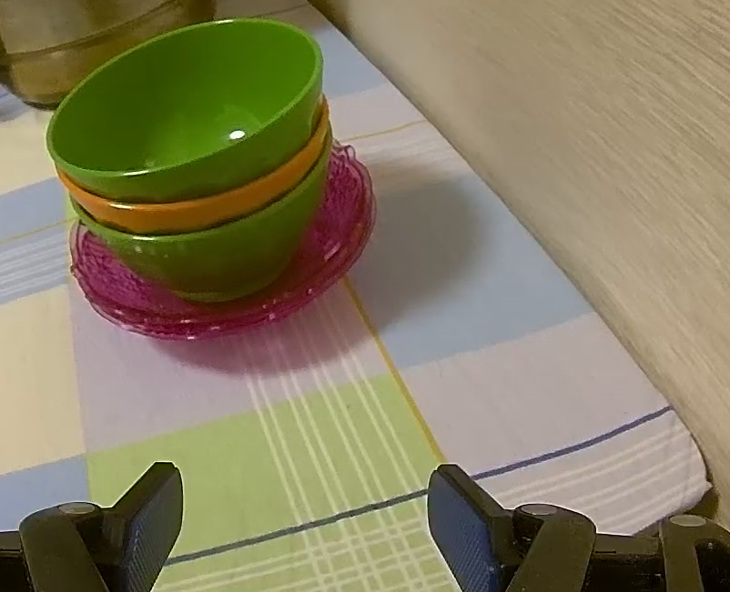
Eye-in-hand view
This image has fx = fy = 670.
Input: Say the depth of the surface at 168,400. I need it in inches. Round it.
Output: 15in
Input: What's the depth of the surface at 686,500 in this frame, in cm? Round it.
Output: 30cm
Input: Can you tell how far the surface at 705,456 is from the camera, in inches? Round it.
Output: 12in
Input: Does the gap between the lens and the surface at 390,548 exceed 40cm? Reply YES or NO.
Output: NO
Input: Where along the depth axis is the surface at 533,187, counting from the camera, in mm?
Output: 443mm
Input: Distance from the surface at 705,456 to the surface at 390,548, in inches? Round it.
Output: 7in
